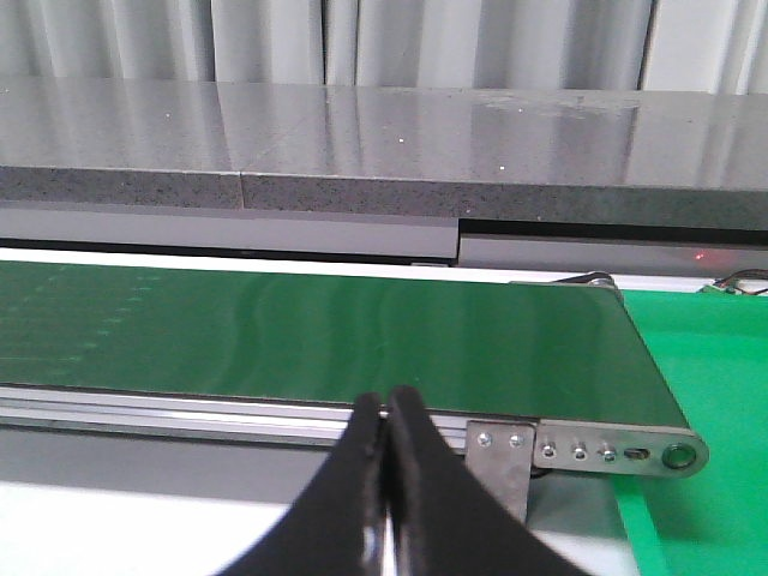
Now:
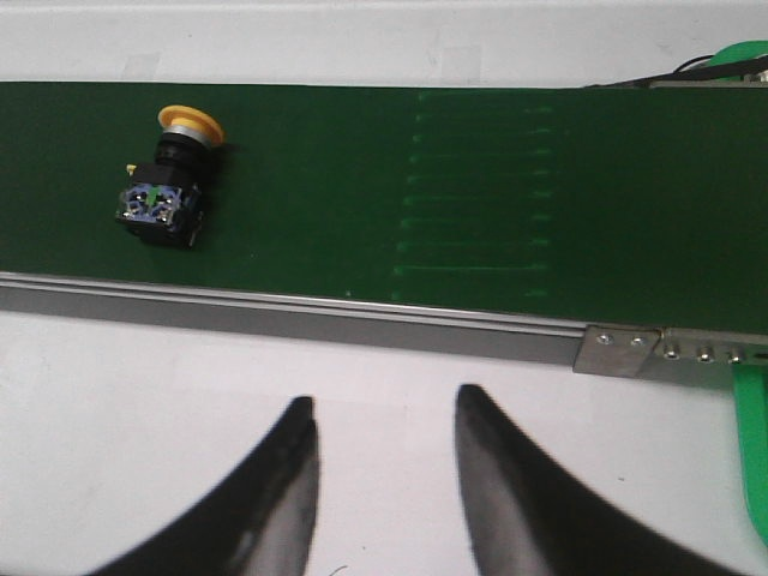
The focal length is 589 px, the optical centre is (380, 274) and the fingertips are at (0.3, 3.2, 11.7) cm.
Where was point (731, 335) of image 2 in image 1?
[597, 424]
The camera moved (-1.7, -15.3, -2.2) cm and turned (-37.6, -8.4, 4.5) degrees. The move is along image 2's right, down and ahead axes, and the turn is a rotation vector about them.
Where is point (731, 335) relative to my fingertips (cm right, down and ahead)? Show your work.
In image 1: (597, 424)
Lens distortion: small
Corrected for the turn = (597, 424) rotated by (37.6, 8.4, -4.5) degrees = (719, -9)
Parallax in y = -9 − 335 = -344 px
Pixels from centre = -9 − 274 = -283 px
Depth = (focal length × move down − pixels from centre × move ahead) / parallax = (589 × (-15.3) − (-283) × (-2.2)) / (-344) = (-9011.7 − 622.6) / (-344) = -9634.3 / (-344) = 28.0 cm
Right of the camera ≈ 16.5 cm
Down from the camera ≈ 2.9 cm
Offset = (right, down, depth) − fingertips = (16.5, 2.9, 28.0) − (0.3, 3.2, 11.7) = (16.2, -0.3, 16.3) cm
Between the fingers? no
